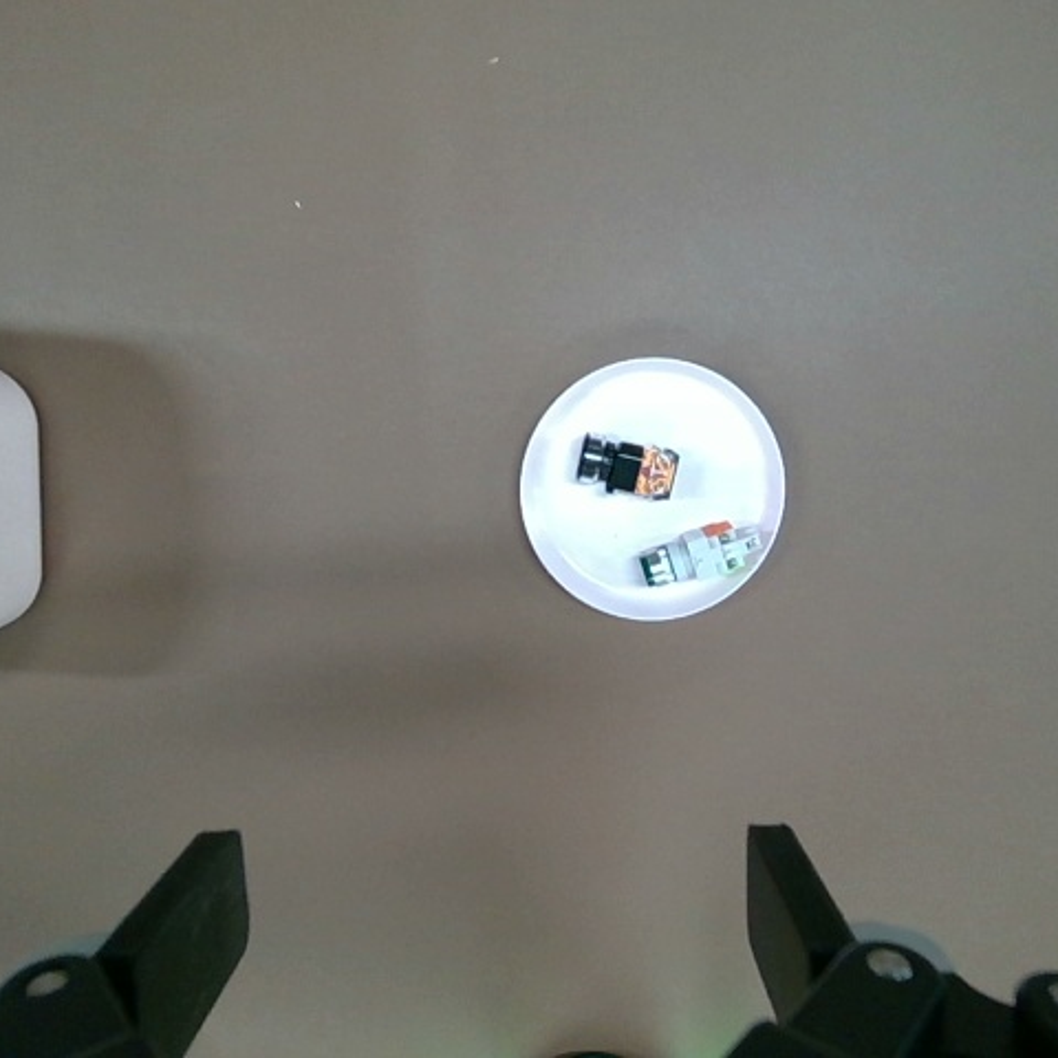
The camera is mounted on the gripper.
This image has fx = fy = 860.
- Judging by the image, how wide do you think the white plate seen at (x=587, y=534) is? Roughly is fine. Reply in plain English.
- The estimated width of the white plate seen at (x=587, y=534) is 18 cm.
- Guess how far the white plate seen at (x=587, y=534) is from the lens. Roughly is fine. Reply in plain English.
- The depth of the white plate seen at (x=587, y=534) is 62 cm.
